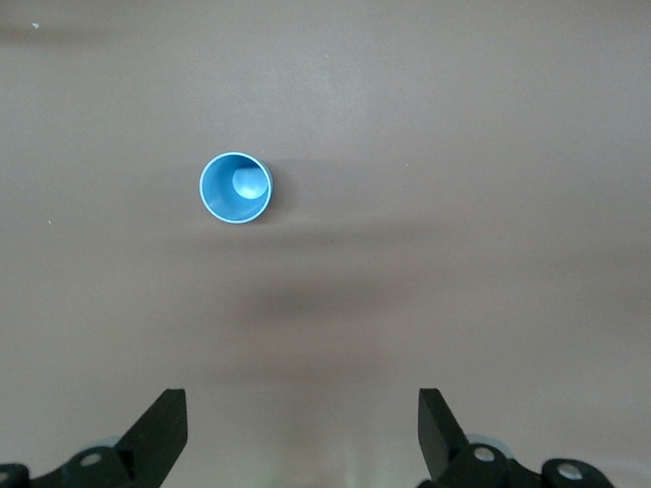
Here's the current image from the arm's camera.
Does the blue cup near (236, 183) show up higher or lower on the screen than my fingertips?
Higher

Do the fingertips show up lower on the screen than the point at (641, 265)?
Yep

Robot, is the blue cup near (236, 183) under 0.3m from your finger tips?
Nope

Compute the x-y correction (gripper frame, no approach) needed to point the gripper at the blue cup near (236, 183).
0.117m left and 0.118m up

